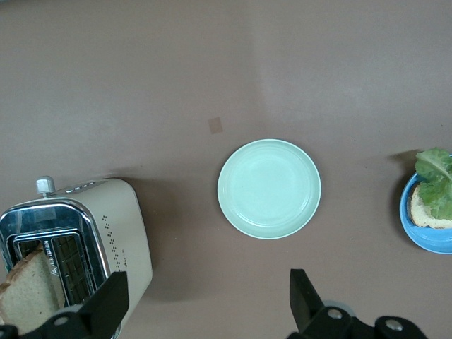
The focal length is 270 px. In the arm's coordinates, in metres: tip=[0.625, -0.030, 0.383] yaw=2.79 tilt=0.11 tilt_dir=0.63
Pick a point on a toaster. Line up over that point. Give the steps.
Toaster: at (87, 224)
Spot straight below the gripper: (235, 169)
Gap right in the picture ≈ -0.206 m
Gap up in the picture ≈ -0.050 m
Picture right, in the arm's axes = (cos(yaw), sin(yaw)) = (cos(2.79), sin(2.79)) = (-0.939, 0.344)
Picture up, in the arm's axes = (-sin(yaw), cos(yaw)) = (-0.344, -0.939)
Move = gap right × picture right + gap up × picture up = -0.206 × (-0.939, 0.344) + (-0.050) × (-0.344, -0.939) = (0.211, -0.024) m
Goal = tip + move = (0.625, -0.030) + (0.211, -0.024) = (0.836, -0.054) m
Length of the move = √(0.211² + (-0.024)²) = 0.212 m
Lined up already (within 0.02 m)? 0.212 ≥ 0.02, so no
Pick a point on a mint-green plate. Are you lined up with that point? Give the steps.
Mint-green plate: at (269, 181)
Spot straight below the gripper: (235, 169)
Gap right in the picture ≈ 0.068 m
Gap up in the picture ≈ -0.026 m
Picture right, in the arm's axes = (cos(yaw), sin(yaw)) = (cos(2.79), sin(2.79)) = (-0.939, 0.344)
Picture up, in the arm's axes = (-sin(yaw), cos(yaw)) = (-0.344, -0.939)
Move = gap right × picture right + gap up × picture up = 0.068 × (-0.939, 0.344) + (-0.026) × (-0.344, -0.939) = (-0.055, 0.048) m
Goal = tip + move = (0.625, -0.030) + (-0.055, 0.048) = (0.570, 0.018) m
Length of the move = √((-0.055)² + 0.048²) = 0.073 m
Lined up (within 0.02 m)? 0.073 ≥ 0.02, so no
